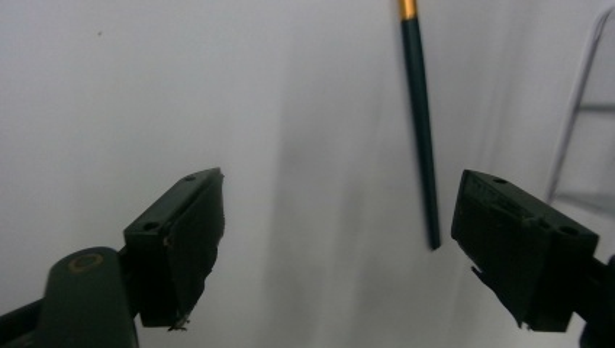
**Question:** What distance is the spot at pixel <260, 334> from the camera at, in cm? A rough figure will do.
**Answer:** ~17 centimetres.

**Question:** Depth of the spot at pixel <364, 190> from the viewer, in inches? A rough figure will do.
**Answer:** ~6 inches.

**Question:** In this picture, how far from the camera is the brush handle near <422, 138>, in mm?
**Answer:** ~145 millimetres.

